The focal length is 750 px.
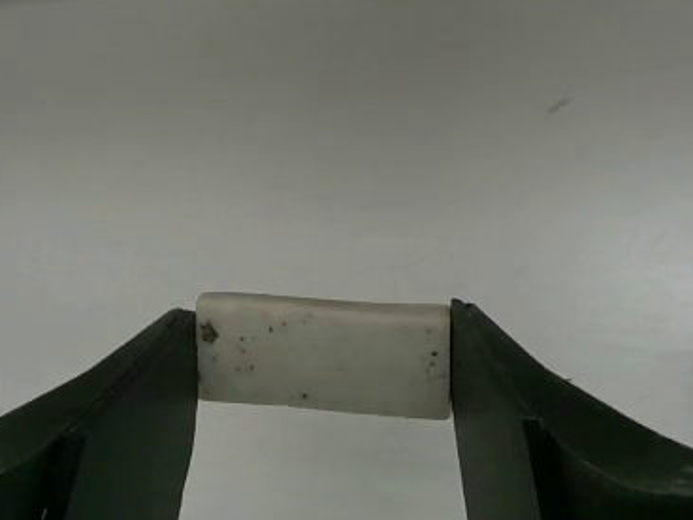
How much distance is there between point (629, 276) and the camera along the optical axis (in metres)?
0.315

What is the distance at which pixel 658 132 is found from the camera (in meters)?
0.322

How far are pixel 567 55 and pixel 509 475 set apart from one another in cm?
28.7

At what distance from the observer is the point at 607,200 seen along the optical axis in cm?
32.4

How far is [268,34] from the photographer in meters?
0.393

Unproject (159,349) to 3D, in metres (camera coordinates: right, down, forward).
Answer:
(-0.029, 0.014, 0.118)

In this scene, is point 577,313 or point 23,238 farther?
point 23,238

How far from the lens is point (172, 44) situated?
41.1 cm

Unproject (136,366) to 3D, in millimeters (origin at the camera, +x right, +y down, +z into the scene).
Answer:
(-31, 15, 110)

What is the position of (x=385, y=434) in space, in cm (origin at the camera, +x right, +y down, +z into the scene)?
(1.7, 7.7, 33.6)

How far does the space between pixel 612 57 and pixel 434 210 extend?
0.351 feet

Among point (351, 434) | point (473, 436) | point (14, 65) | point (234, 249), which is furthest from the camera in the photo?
point (14, 65)

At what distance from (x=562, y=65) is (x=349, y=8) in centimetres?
11.4

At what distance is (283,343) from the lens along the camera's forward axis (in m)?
0.146

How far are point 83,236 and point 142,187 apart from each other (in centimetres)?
4.3

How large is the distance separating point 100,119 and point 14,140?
0.060 metres

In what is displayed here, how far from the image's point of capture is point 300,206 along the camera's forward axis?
0.368 meters

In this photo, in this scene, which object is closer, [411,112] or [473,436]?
[473,436]

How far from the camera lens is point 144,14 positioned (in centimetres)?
42.2

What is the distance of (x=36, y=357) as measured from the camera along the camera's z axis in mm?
400

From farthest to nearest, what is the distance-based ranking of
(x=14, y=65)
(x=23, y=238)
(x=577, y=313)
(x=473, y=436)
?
(x=14, y=65)
(x=23, y=238)
(x=577, y=313)
(x=473, y=436)

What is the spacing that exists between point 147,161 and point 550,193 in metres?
0.212
